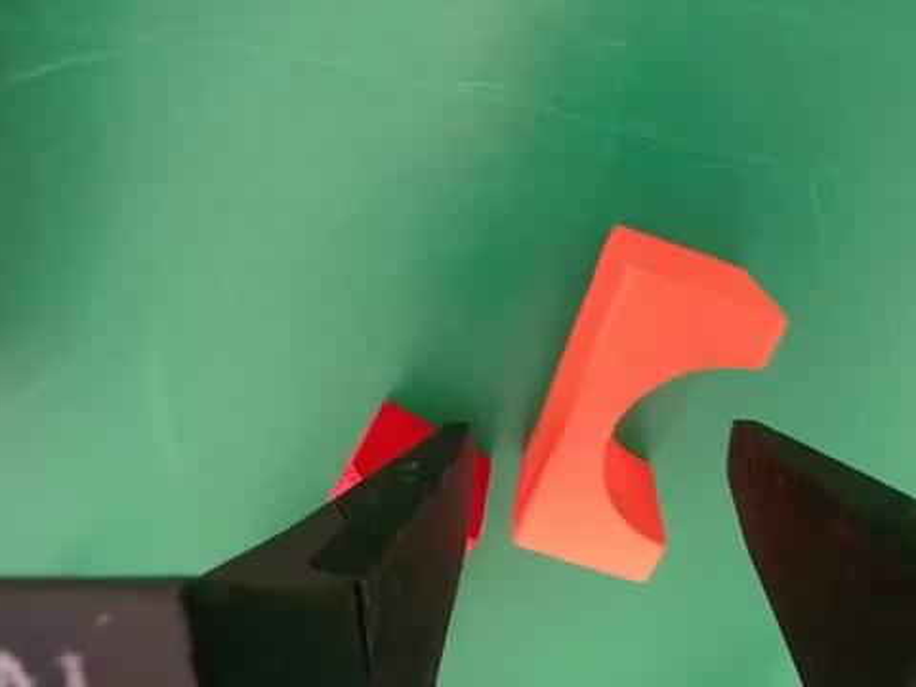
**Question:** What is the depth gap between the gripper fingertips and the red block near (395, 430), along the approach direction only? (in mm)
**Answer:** 19 millimeters

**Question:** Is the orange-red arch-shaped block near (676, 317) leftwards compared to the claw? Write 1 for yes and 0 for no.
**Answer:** 0

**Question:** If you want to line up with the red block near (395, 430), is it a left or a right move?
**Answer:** left

